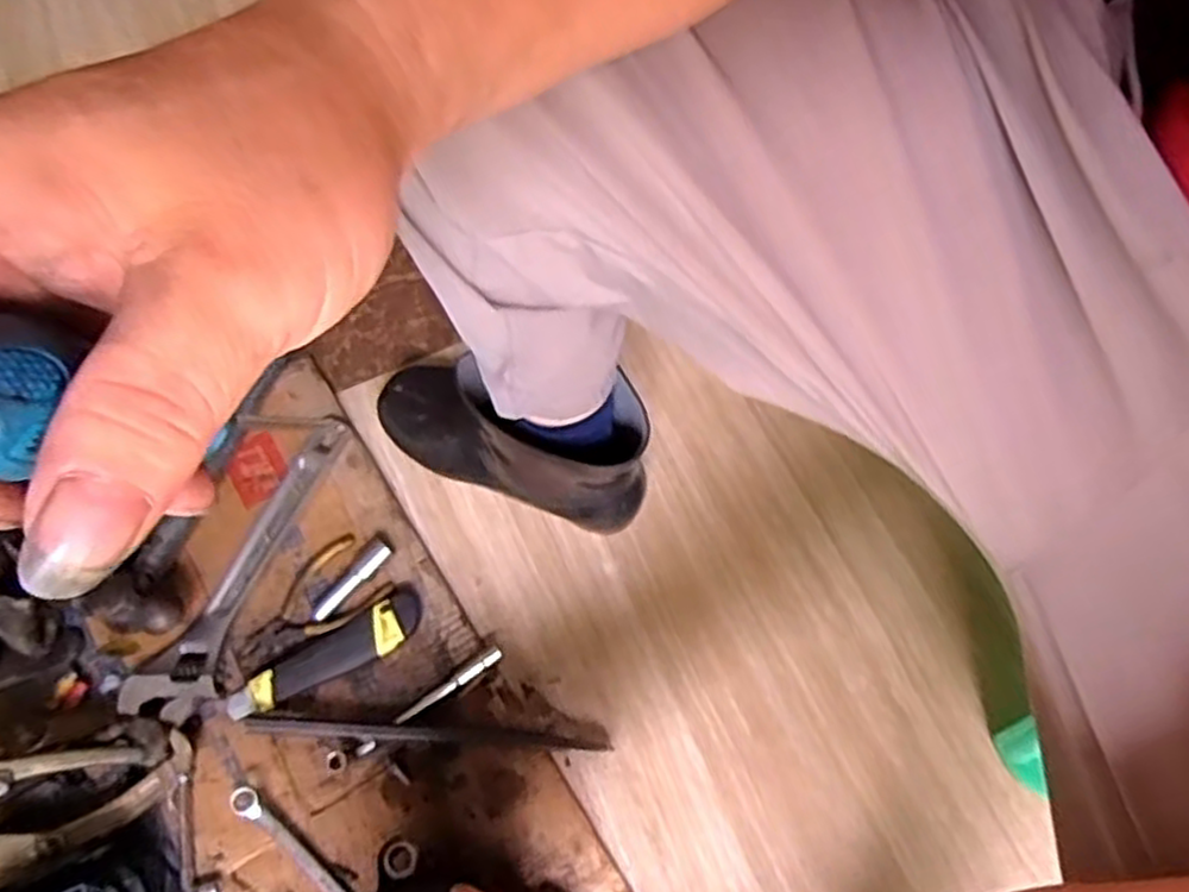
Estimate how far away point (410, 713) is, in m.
0.636
